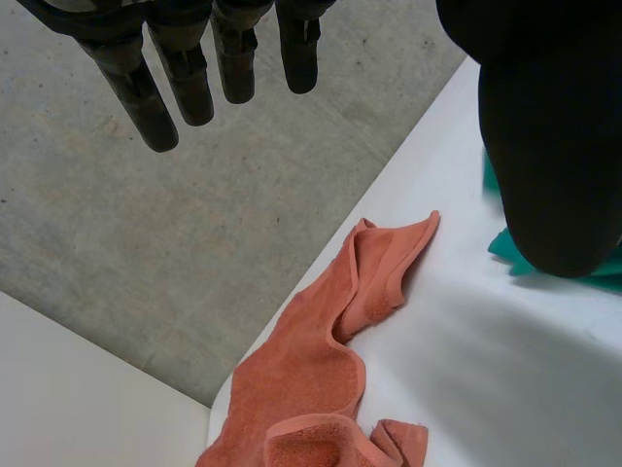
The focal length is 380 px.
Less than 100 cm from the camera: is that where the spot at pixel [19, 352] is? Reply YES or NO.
YES
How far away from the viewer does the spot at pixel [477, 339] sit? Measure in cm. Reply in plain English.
Relative to the camera, the spot at pixel [477, 339] sits at a depth of 26.7 cm.
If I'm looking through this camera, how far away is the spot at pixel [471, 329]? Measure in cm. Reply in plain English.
Relative to the camera, the spot at pixel [471, 329] sits at a depth of 27.7 cm.
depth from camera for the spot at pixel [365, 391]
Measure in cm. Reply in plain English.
The spot at pixel [365, 391] sits 33.2 cm from the camera.
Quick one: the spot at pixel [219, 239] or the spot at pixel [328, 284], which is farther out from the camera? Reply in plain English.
Looking at the spot at pixel [328, 284] and the spot at pixel [219, 239], the one further back is the spot at pixel [219, 239].
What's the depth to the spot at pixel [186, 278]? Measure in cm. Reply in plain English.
The range from the camera to the spot at pixel [186, 278] is 67.1 cm.
